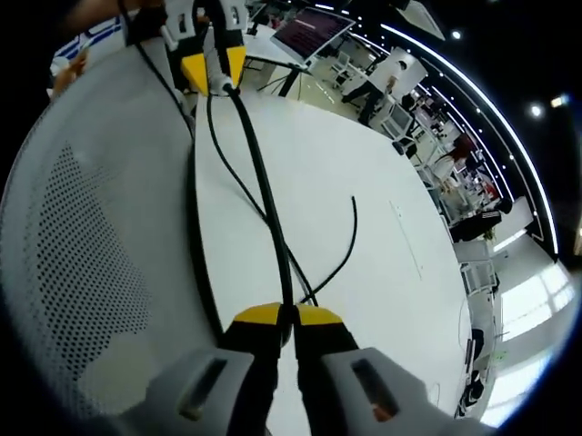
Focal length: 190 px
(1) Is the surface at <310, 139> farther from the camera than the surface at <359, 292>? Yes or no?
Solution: Yes.
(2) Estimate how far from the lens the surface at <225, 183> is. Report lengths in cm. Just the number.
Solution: 32
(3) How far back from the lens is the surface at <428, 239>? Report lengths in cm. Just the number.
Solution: 64
